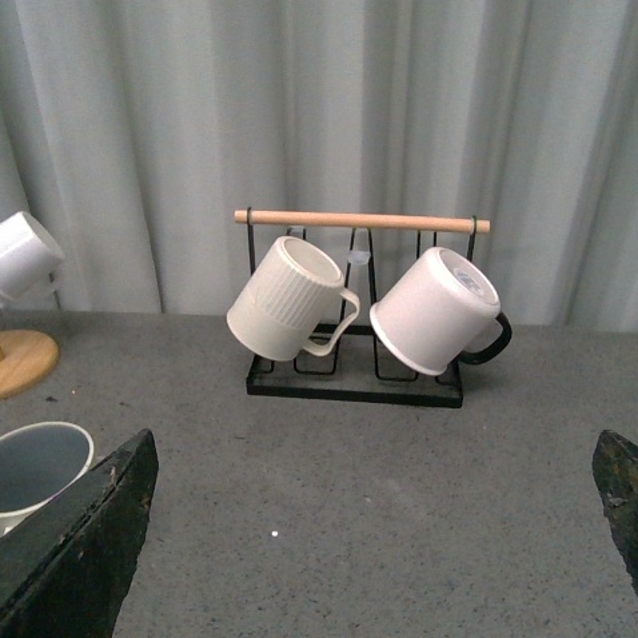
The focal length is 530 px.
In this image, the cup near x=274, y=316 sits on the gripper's left.
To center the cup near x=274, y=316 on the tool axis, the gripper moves 0.053 m to the left and 0.169 m down.
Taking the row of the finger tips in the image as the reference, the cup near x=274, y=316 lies above it.
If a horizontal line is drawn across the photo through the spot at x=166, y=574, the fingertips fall above it.
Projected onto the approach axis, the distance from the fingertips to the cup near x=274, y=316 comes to 0.350 m.
